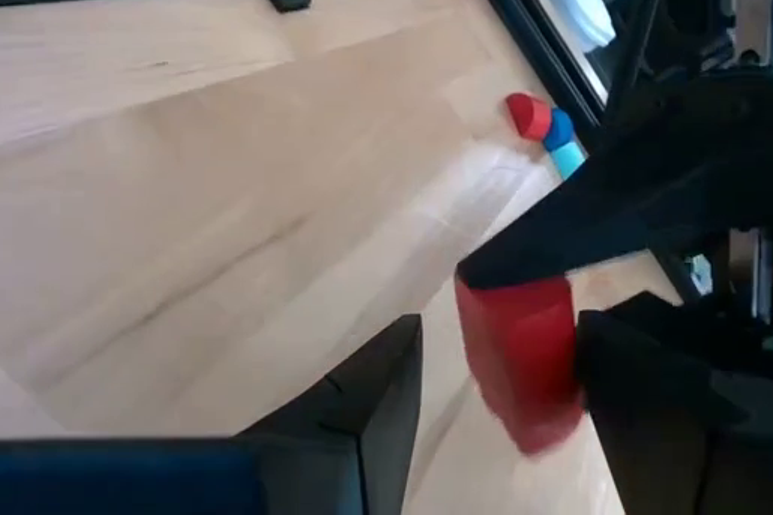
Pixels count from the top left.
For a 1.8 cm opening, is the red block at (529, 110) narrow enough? no
